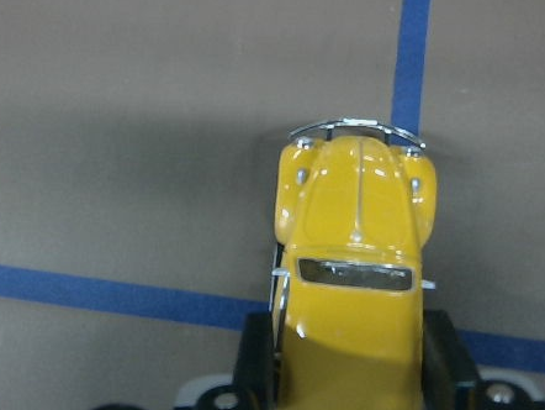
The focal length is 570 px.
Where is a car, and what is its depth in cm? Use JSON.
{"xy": [355, 242], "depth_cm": 14.8}
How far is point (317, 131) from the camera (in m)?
0.205
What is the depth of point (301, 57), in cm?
21.3
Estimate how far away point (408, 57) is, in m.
0.212
